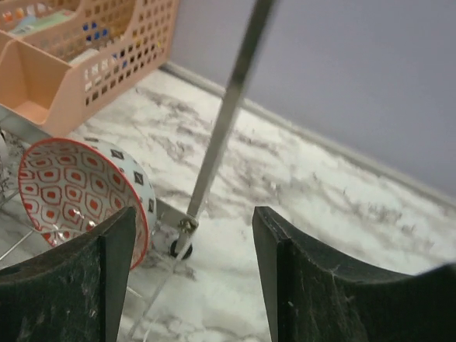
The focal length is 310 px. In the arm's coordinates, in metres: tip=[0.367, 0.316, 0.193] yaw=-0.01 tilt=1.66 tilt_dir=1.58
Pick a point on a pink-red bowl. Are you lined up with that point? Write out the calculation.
Pink-red bowl: pixel (75, 196)
Going straight down, the gripper lands at: (154, 331)
Error right in the picture ≈ -0.084 m
Error up in the picture ≈ 0.078 m
Picture right, in the arm's axes = (cos(yaw), sin(yaw)) = (cos(-0.01), sin(-0.01)) = (1.000, -0.010)
Picture up, in the arm's axes = (-sin(yaw), cos(yaw)) = (0.010, 1.000)
Move = error right × picture right + error up × picture up = -0.084 × (1.000, -0.010) + 0.078 × (0.010, 1.000) = (-0.083, 0.079) m
New position = tip + move = (0.367, 0.316) + (-0.083, 0.079) = (0.284, 0.395) m
Distance to move = √((-0.083)² + 0.079²) = 0.115 m
Lined up (within 0.02 m)? 0.115 ≥ 0.02, so no
